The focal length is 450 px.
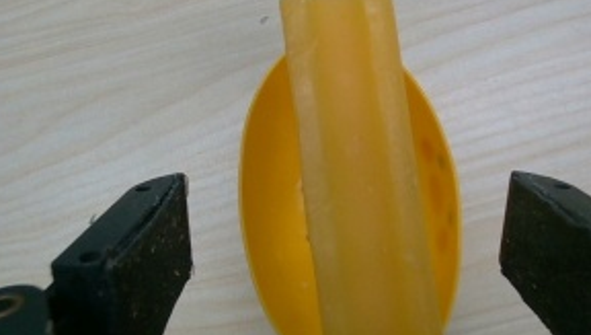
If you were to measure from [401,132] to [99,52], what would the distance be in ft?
0.571

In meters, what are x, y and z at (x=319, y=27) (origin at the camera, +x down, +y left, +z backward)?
(-0.039, -0.007, -0.125)

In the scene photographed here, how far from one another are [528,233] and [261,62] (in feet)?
0.537

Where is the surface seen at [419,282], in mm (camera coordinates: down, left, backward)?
(29, -32, -113)

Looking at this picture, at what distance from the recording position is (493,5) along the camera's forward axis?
22.3cm

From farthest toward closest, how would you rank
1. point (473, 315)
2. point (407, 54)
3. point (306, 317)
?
point (407, 54) → point (473, 315) → point (306, 317)

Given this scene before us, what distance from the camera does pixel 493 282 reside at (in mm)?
198

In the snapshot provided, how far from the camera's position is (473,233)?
20.3 centimetres

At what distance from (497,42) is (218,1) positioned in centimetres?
14.3

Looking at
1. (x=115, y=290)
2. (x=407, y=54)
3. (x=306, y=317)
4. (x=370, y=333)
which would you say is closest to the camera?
(x=115, y=290)

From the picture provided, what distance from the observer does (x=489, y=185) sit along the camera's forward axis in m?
0.207

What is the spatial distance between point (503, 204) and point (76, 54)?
0.728ft

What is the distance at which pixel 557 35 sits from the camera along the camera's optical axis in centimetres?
21.9

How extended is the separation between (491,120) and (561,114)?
0.114ft

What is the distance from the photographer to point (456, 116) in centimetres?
21.4

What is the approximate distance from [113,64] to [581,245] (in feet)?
0.711

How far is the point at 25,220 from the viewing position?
213mm

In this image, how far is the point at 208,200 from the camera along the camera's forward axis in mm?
211

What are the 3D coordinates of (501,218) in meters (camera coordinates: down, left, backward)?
(0.024, -0.096, -0.204)

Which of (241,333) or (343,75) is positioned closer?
(343,75)

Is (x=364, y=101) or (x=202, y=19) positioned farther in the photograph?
(x=202, y=19)

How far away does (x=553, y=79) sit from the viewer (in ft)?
0.705

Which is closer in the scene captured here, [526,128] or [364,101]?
[364,101]
